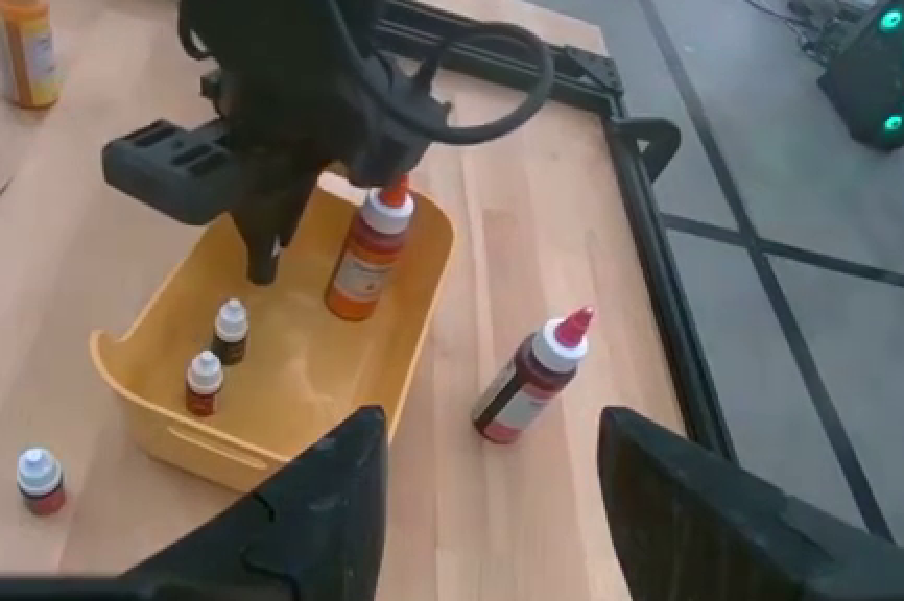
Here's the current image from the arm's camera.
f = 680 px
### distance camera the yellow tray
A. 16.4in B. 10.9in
A.

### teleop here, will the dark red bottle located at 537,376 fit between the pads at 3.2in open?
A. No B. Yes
B.

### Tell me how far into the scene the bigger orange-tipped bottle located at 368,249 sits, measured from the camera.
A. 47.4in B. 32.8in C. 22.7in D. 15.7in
D.

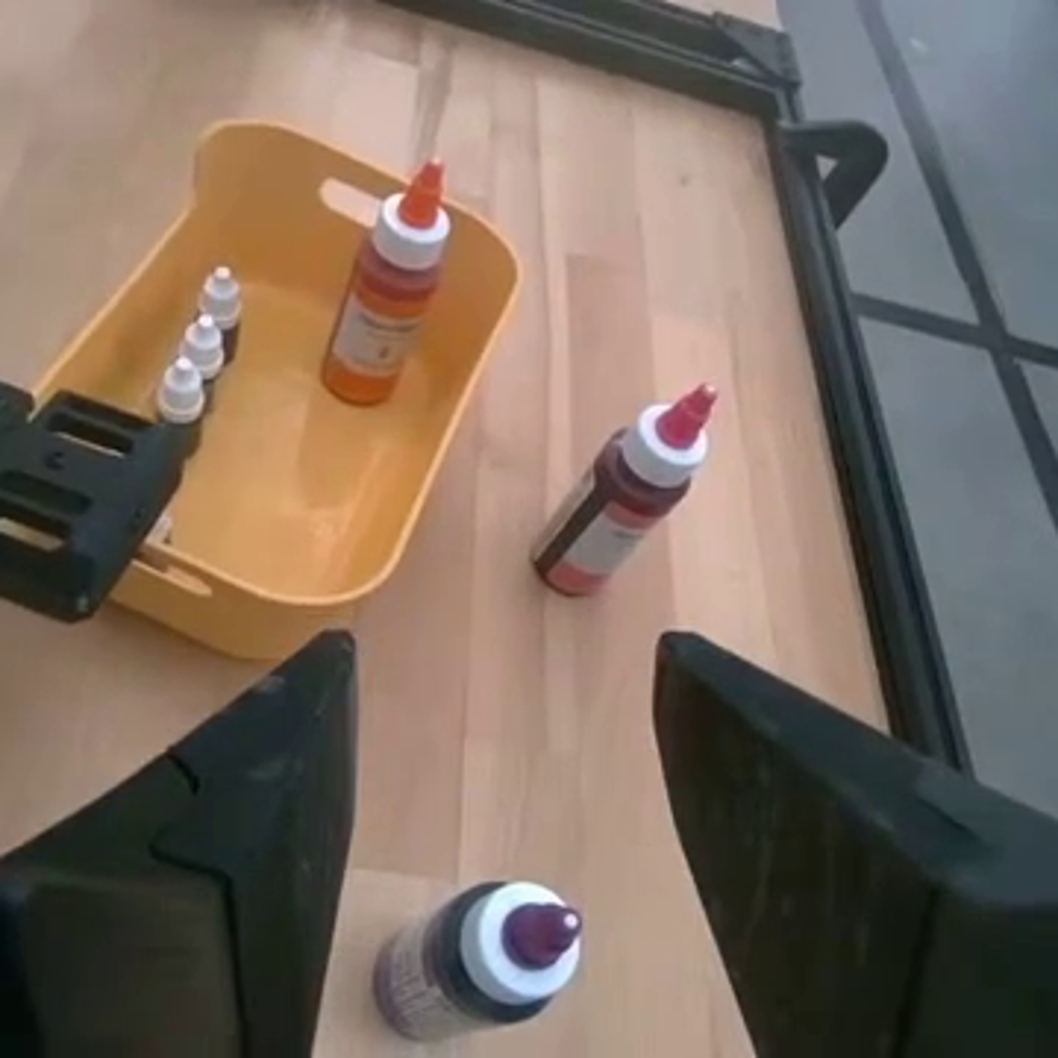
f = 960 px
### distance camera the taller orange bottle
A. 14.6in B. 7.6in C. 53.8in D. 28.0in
A.

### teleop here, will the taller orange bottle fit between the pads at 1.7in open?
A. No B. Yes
B.

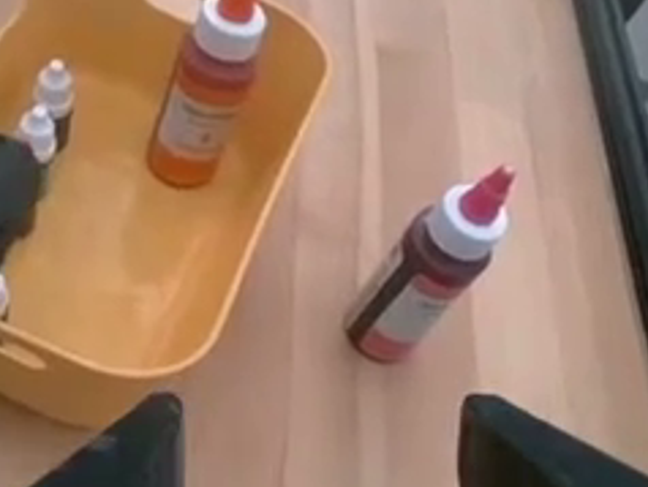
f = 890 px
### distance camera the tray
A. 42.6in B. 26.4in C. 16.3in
C.

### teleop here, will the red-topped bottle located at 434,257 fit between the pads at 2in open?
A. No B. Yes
B.

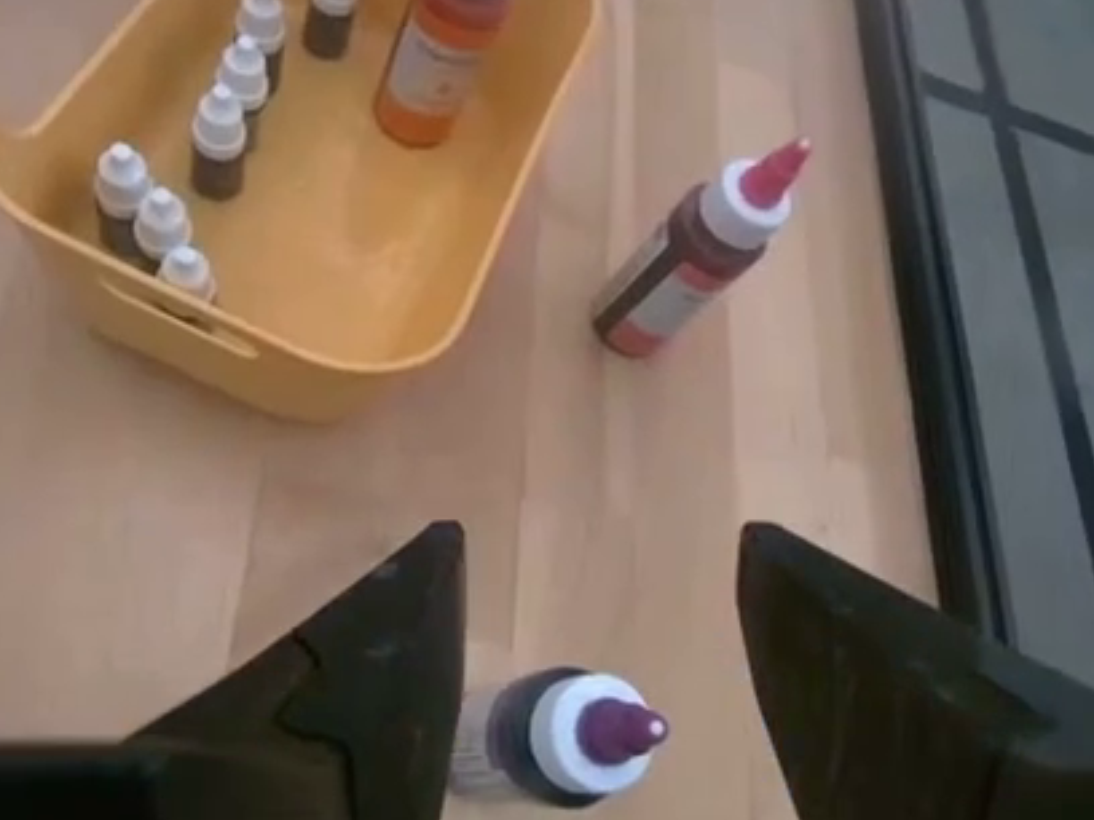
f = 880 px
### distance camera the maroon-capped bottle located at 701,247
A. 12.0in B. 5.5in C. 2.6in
A.

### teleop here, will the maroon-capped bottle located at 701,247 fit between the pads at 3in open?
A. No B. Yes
B.

